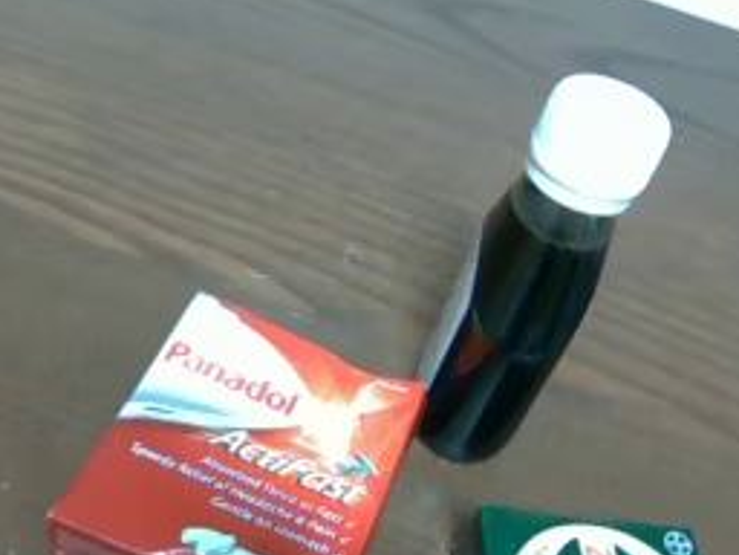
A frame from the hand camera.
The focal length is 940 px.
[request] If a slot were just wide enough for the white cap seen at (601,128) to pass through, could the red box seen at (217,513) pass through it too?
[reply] No
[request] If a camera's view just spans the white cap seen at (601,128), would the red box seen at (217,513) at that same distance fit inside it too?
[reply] No
